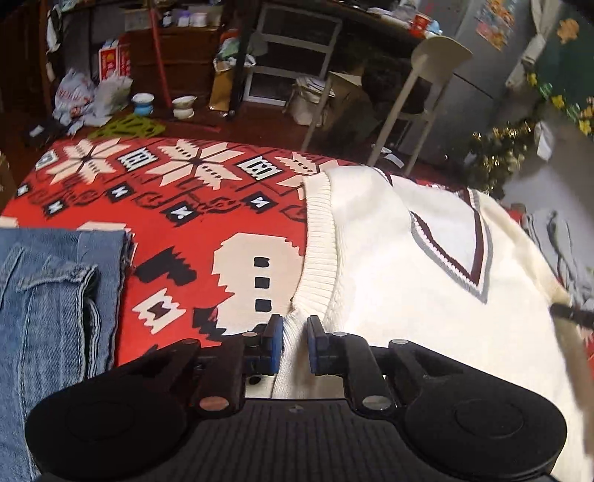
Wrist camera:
<question>What's the camera's distance to the spot at pixel <243, 101> (inches)?</question>
<answer>about 57.3 inches</answer>
<question>Need depth of the chair seen at <420, 96> from the camera. Give it in inches.</question>
<answer>about 30.6 inches</answer>
<question>Report the depth value at the ribbed armhole seen at <317, 245>. Give it in inches.</question>
<answer>about 8.0 inches</answer>
<question>How far is the blanket seen at <193, 230> from where the picture was taken (inches)?</question>
<answer>about 7.9 inches</answer>
<question>Which one is deeper in the image, the spot at pixel <403, 369> or the spot at pixel <199, 298>?</question>
<answer>the spot at pixel <199, 298></answer>
